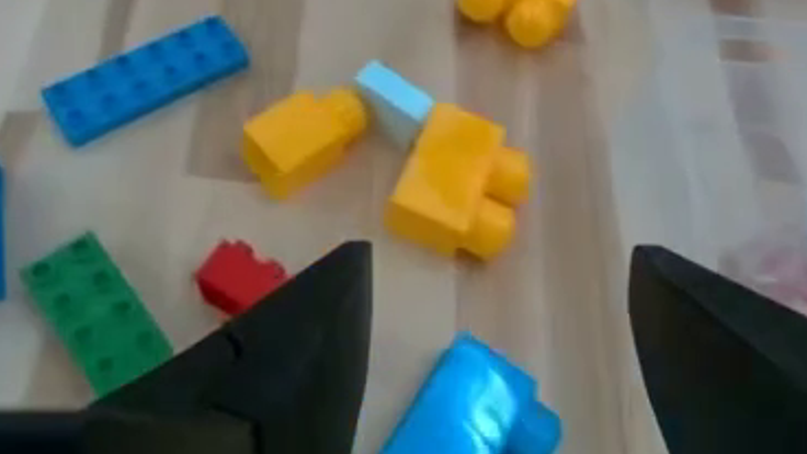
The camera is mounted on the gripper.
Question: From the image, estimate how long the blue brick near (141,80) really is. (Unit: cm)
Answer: 9.5 centimetres

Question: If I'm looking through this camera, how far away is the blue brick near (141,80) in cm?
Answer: 34.8 centimetres

